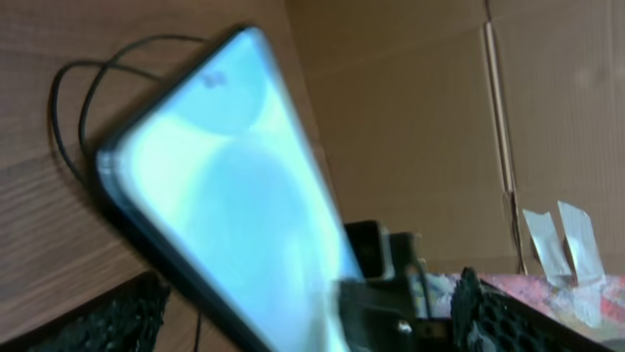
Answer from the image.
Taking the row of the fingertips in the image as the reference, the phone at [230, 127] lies above it.
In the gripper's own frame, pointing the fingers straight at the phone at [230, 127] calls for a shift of 0.020 meters to the left and 0.048 meters up.
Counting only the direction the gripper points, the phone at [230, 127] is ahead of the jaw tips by 0.006 meters.
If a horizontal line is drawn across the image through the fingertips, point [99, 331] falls below it.
